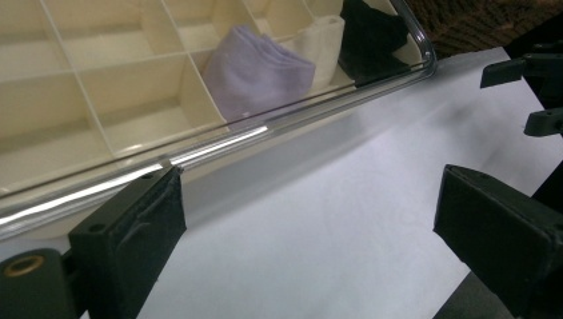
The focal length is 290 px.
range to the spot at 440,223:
9.0cm
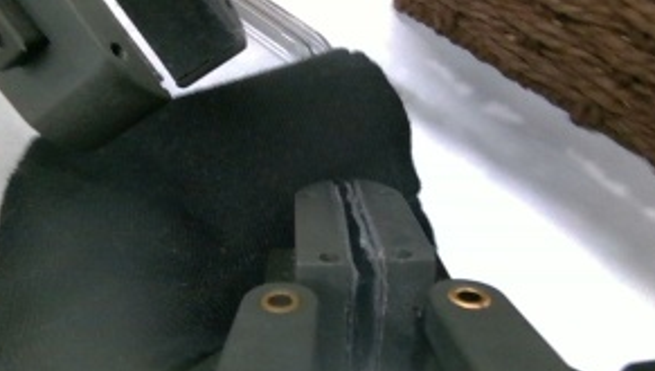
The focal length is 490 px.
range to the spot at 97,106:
7.5cm
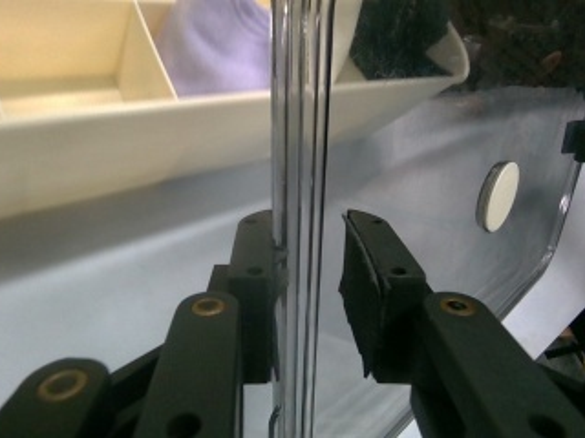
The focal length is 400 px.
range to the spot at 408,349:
7.9cm
